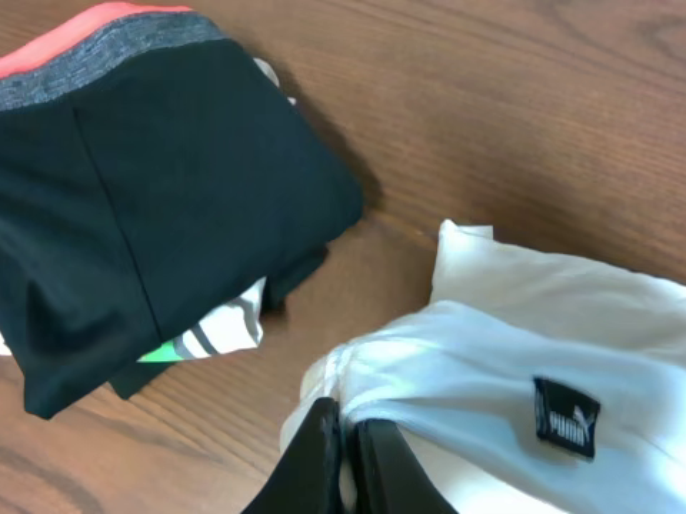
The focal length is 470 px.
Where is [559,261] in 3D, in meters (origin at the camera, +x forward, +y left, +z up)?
(0.308, -0.145, -0.003)

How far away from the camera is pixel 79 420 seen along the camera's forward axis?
0.306m

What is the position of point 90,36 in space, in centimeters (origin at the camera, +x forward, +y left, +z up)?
(29.0, 15.8, 13.8)

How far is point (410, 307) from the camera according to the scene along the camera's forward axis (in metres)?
0.313

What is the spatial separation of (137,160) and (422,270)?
190 millimetres

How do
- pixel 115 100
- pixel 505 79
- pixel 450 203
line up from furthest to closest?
1. pixel 505 79
2. pixel 450 203
3. pixel 115 100

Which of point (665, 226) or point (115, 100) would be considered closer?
point (115, 100)

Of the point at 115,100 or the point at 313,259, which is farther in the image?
the point at 313,259

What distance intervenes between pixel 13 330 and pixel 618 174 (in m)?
0.391

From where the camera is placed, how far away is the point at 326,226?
0.881 feet

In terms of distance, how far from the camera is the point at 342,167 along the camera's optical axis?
279 millimetres

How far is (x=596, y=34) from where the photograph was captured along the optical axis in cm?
38.2

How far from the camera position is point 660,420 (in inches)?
10.41

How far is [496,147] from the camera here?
0.351 m

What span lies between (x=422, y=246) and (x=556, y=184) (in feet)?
0.361

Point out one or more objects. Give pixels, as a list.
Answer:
- small black PUMA tag (565, 419)

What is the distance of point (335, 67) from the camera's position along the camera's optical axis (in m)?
0.394

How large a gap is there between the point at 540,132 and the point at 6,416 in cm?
43.2
